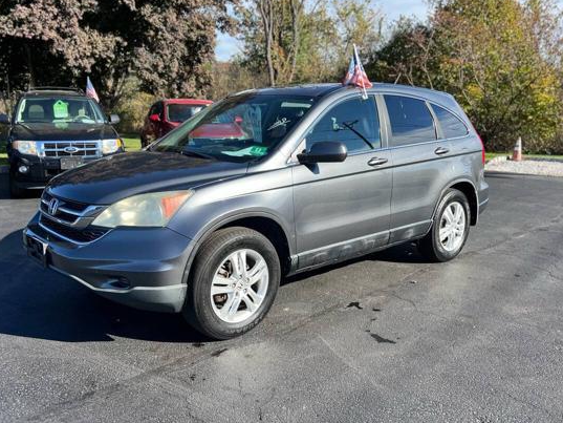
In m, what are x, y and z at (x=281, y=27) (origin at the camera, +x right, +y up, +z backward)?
(-0.01, 8.57, -25.25)

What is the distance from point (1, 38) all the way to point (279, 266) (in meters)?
14.7

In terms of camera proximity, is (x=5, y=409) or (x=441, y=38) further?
(x=441, y=38)

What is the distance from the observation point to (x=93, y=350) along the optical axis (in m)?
3.63

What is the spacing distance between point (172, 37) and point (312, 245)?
572 inches

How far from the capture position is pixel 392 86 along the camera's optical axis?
5.24 metres

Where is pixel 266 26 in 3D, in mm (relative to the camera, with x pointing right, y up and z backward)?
(-529, 6592, -19299)

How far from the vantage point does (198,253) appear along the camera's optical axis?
141 inches

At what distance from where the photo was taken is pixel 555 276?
548 cm

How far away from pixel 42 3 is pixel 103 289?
13.3m

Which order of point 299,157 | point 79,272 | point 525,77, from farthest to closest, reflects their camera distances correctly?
point 525,77 > point 299,157 > point 79,272

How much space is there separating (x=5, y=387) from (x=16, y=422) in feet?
1.36

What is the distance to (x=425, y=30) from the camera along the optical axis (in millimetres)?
21959

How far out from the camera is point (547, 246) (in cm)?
665

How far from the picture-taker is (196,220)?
3.53 meters

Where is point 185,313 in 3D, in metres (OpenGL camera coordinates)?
(-0.65, -0.69, -3.66)

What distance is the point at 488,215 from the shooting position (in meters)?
8.50

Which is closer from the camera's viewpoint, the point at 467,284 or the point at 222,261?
the point at 222,261

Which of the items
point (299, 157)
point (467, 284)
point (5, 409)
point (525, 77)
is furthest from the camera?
point (525, 77)

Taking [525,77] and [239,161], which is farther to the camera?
[525,77]

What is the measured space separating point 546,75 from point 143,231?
57.3ft

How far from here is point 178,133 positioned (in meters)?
4.98

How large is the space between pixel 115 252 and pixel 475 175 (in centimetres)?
406
